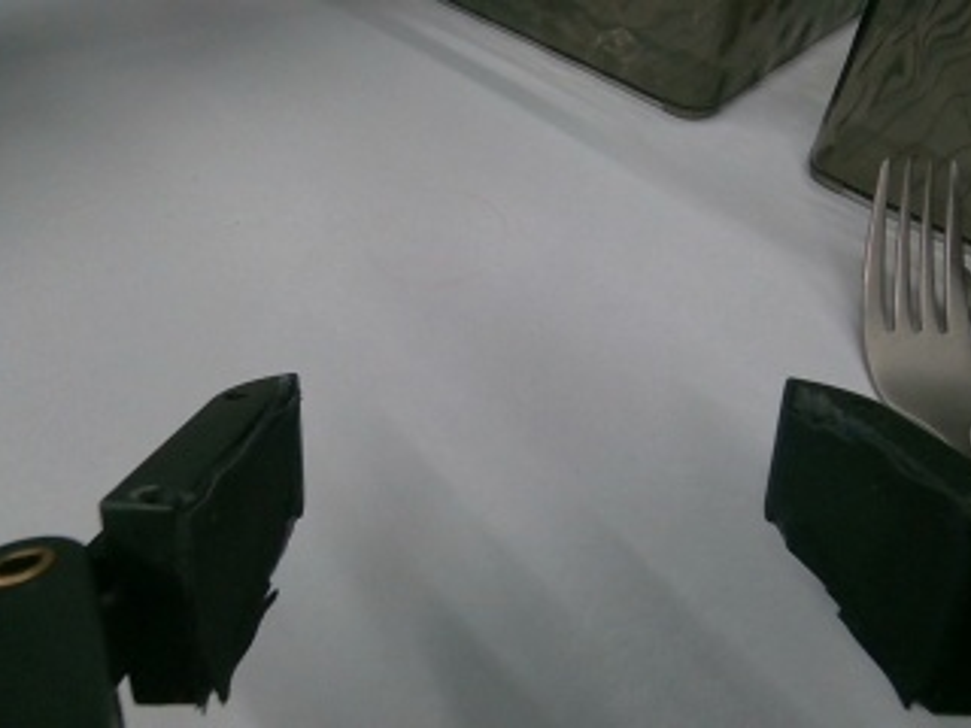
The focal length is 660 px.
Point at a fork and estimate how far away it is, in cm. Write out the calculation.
Location: (917, 341)
Edges: (863, 317), (966, 305)
Apparent span = √((966 - 863)² + (317 - 305)²) = 104 px
Actual span ≈ 2.5 cm
Distance from the camera = focal length × actual span / apparent span = 660 × 2.5 / 104 = 15.9 cm
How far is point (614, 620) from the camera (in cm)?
11.9
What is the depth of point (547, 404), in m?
0.149
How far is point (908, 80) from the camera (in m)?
0.157
